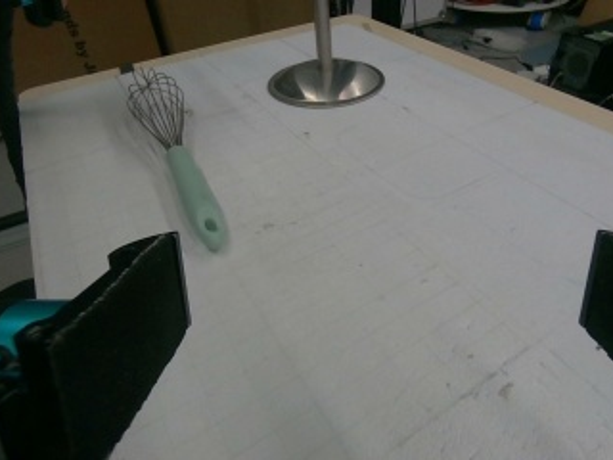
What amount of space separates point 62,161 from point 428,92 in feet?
1.315

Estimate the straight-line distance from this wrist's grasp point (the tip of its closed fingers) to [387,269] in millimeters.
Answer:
176

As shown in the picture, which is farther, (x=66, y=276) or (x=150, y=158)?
(x=150, y=158)

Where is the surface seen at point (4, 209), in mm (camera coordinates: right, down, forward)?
(-1017, -68, 1485)

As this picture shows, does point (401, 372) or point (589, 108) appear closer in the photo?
point (401, 372)

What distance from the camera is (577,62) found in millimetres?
1393

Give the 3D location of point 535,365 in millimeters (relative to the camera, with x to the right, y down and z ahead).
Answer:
(126, 74, 218)

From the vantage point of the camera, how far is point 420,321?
0.248 meters

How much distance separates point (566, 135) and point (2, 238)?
5.093 ft

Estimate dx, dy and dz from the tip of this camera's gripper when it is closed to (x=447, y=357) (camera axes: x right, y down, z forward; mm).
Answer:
(62, 65, 117)

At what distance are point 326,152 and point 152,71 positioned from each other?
34.0cm

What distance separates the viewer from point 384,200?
0.338 m

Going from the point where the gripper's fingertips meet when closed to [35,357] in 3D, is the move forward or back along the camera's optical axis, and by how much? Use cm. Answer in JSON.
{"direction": "back", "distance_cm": 5.6}

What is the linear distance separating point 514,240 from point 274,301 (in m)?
0.176

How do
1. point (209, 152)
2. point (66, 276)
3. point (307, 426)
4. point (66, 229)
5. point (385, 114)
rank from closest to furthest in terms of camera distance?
1. point (307, 426)
2. point (66, 276)
3. point (66, 229)
4. point (209, 152)
5. point (385, 114)

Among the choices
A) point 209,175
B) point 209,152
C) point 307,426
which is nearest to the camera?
point 307,426

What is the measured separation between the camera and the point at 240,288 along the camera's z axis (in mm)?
283

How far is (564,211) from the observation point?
1.008 feet

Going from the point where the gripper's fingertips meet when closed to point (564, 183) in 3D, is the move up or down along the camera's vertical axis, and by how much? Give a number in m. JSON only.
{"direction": "up", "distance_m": 0.046}

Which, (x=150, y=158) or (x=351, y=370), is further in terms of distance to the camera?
(x=150, y=158)

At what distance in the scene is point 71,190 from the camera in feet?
1.287

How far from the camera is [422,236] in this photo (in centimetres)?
30.2

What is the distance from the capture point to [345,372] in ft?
0.751

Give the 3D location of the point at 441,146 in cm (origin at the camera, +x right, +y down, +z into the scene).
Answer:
(13.0, -8.0, 39.2)

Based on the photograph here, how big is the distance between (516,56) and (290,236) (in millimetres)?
2279

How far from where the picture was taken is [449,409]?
207 millimetres

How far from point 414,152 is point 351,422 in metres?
0.261
